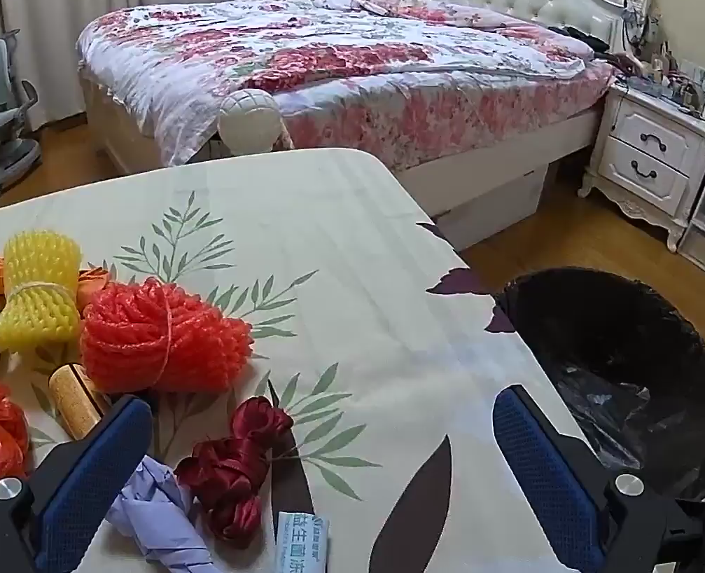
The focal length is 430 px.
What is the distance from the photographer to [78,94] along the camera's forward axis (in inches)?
84.47

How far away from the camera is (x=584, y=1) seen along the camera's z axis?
61.21 inches

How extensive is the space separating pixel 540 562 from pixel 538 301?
29.3 cm

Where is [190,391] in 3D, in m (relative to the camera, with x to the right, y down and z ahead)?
(-0.073, 0.049, 0.182)

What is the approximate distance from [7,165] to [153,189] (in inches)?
86.72

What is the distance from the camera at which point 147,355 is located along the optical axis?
15.8 centimetres

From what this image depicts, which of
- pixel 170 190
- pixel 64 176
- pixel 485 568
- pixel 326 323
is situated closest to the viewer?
pixel 485 568

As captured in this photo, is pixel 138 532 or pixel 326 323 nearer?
pixel 138 532

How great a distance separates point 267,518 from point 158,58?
1006mm

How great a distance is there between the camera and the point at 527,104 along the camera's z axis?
3.541 feet

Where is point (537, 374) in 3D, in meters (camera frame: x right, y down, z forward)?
(0.108, 0.051, 0.230)

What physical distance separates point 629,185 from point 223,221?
5.942 ft

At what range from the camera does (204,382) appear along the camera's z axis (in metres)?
0.179

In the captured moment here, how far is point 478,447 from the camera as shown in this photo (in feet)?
0.623

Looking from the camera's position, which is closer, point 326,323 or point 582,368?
point 326,323

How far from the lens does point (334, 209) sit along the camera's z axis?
1.098ft

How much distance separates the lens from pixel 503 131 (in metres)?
1.071
